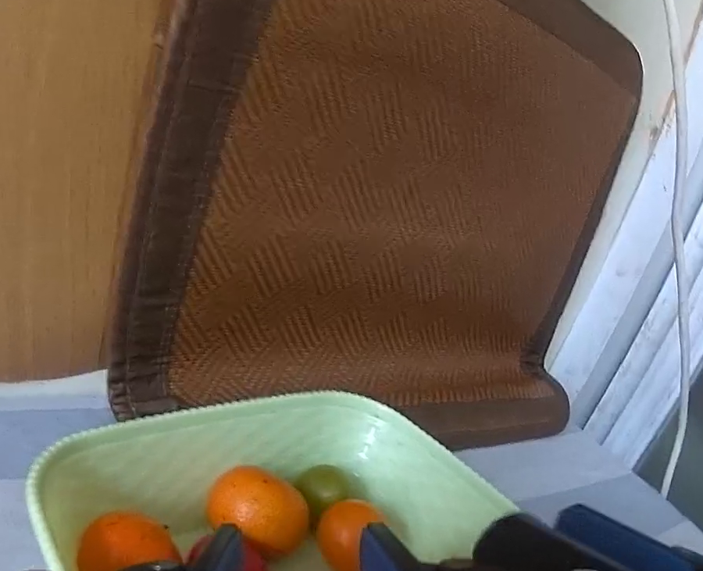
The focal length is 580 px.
Tell me the distance from the camera to the point at 193,277. Report lengths in inches.
Answer: Roughly 11.7 inches from the viewpoint.
Would you say the point at 63,284 or the point at 623,244 is farther from the camera?
Answer: I'd go with the point at 623,244.
Report the depth value at the point at 31,360. Report lengths in inches.
Answer: Maybe 11.1 inches.
Estimate depth: the point at 472,299. Report lengths in inches.
Answer: 16.7 inches from the camera.
